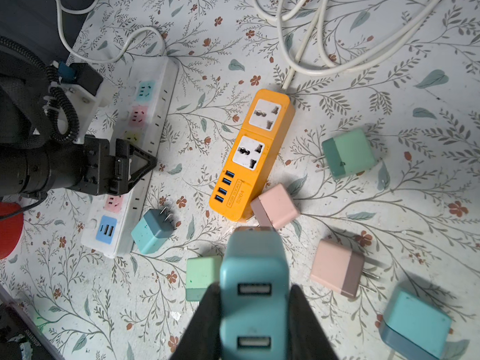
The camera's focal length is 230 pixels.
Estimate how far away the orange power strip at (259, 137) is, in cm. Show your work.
Physical size ≈ 15.7 cm
Edges: (226, 217), (279, 92)
Size in the image = √((279 - 226)² + (217 - 92)²) = 136 px
Distance from the camera = focal length × physical size / size in the image = 230 × 15.7 / 136 = 26.6 cm
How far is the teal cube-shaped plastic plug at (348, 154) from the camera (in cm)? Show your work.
Physical size ≈ 4.2 cm
Edges: (341, 134), (355, 173)
Size in the image = √((355 - 341)² + (173 - 134)²) = 41 px
Distance from the camera = focal length × physical size / size in the image = 230 × 4.2 / 41 = 23.6 cm
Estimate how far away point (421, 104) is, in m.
0.257
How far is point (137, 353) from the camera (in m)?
0.307
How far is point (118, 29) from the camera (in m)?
0.498
